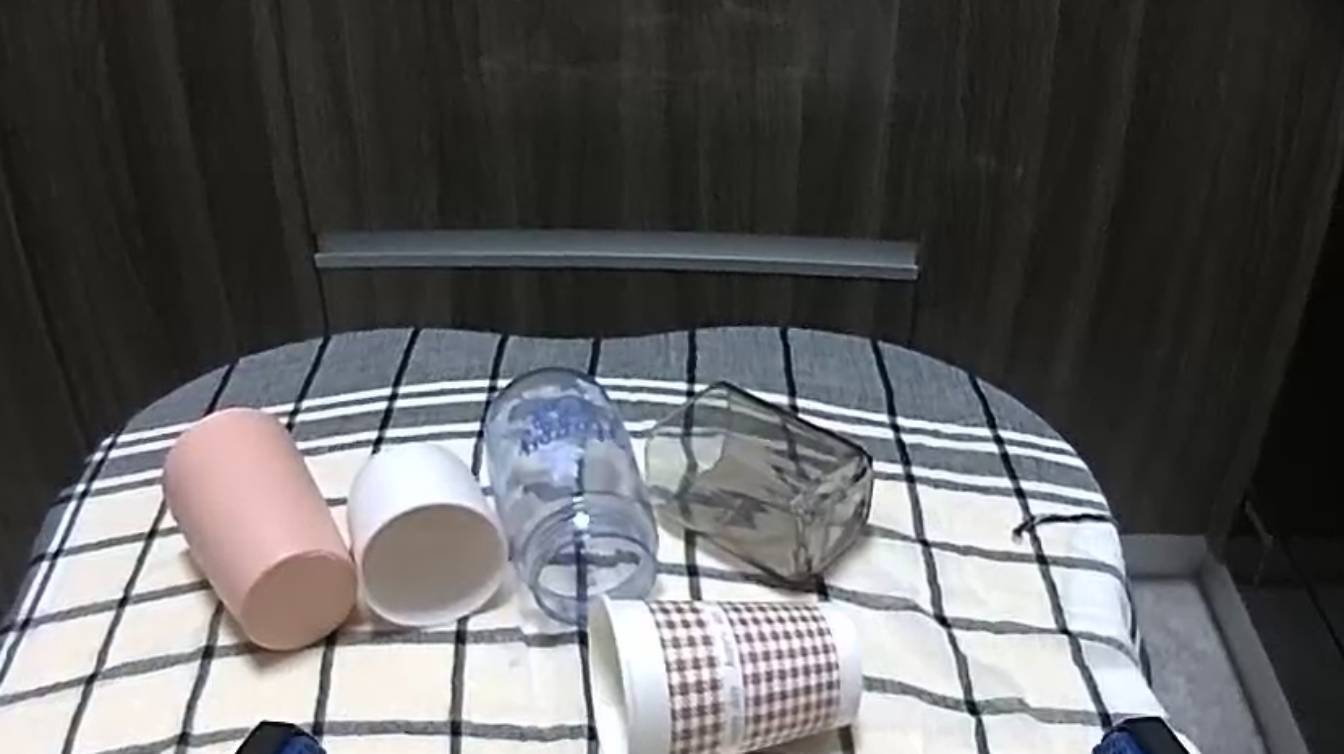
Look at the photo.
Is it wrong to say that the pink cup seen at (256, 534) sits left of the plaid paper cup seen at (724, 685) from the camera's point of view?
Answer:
no
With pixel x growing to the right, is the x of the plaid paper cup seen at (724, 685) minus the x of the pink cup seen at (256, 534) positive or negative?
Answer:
positive
